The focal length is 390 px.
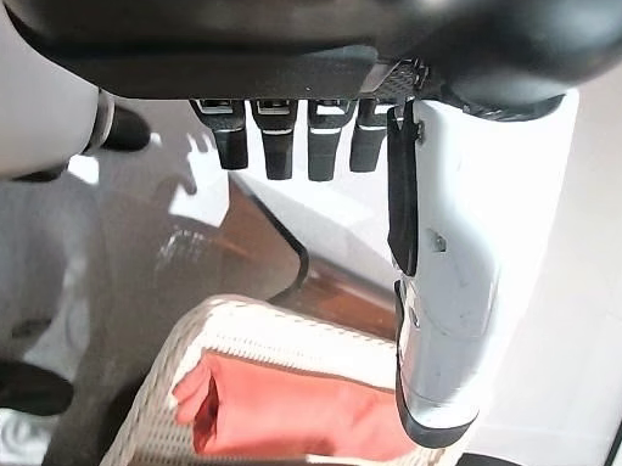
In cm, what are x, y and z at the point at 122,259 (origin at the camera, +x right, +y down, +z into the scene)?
(-28.5, 3.9, 59.4)

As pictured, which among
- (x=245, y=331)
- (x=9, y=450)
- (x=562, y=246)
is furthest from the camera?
(x=562, y=246)

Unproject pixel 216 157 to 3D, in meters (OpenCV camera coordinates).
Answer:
(-0.152, -0.121, 0.616)

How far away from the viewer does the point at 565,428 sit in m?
1.246

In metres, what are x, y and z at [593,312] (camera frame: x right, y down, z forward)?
(0.839, 0.233, 1.201)

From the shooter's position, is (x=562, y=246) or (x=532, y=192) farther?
(x=562, y=246)

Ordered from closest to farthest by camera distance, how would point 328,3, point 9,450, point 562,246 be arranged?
point 328,3 → point 9,450 → point 562,246

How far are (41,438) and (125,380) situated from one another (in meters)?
0.127

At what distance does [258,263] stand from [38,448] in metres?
0.413

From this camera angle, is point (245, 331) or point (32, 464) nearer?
point (245, 331)

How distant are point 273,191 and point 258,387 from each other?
0.398 metres

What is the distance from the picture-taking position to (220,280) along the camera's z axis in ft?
2.200

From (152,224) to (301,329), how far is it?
396 millimetres

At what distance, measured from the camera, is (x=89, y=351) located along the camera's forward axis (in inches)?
23.85

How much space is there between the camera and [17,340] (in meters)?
0.562

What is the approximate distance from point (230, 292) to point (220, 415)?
40.1cm

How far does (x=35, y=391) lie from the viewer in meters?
0.551

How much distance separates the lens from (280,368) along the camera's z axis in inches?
12.99

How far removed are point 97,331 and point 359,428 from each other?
17.48 inches

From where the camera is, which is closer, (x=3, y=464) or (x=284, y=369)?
(x=284, y=369)

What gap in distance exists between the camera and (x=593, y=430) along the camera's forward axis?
4.343 feet

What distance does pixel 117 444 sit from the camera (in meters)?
0.302

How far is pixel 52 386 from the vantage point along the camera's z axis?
56.5 cm
